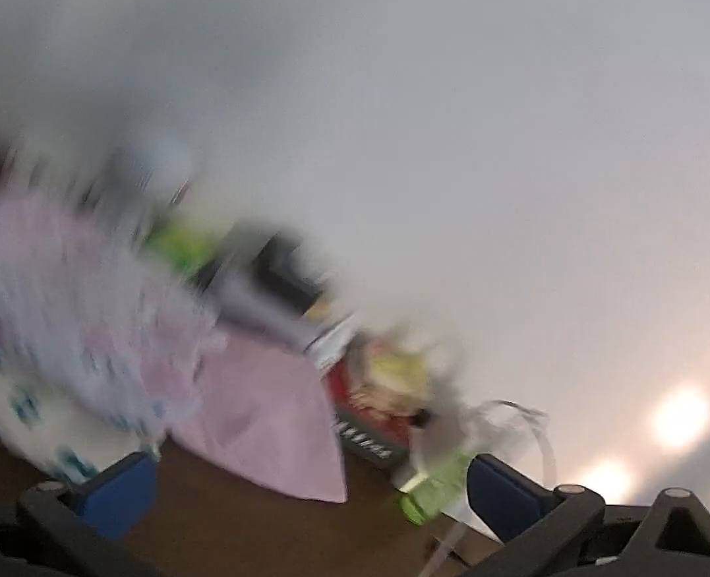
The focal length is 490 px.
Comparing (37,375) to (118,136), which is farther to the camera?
(118,136)

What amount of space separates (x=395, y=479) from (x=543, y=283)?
0.803 ft

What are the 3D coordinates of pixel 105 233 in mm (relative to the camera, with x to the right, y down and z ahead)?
(-151, -37, 270)

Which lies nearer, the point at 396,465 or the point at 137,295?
the point at 137,295

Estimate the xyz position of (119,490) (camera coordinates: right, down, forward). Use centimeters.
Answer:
(-5.9, 5.0, 10.6)

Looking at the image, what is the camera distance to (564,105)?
0.403 metres

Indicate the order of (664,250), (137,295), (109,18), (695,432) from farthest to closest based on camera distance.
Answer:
(695,432)
(664,250)
(109,18)
(137,295)

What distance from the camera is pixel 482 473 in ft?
0.420

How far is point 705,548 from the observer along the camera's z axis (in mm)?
63

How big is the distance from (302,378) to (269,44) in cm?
29.1

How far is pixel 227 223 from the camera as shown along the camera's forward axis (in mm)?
461

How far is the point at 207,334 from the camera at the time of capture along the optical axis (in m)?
0.268

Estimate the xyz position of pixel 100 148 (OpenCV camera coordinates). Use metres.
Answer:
(-0.248, -0.146, 0.427)

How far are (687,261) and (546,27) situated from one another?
0.291 m

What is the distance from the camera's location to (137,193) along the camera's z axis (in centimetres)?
36.9

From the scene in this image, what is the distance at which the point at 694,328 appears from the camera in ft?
1.598

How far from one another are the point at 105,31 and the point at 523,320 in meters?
0.510

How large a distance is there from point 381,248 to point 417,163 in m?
0.090

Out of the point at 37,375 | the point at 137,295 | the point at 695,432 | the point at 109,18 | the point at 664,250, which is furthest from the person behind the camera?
the point at 695,432

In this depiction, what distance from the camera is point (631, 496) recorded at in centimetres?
59.7

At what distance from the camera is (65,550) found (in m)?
0.060

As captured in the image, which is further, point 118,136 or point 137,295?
point 118,136

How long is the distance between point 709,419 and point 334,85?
0.641m
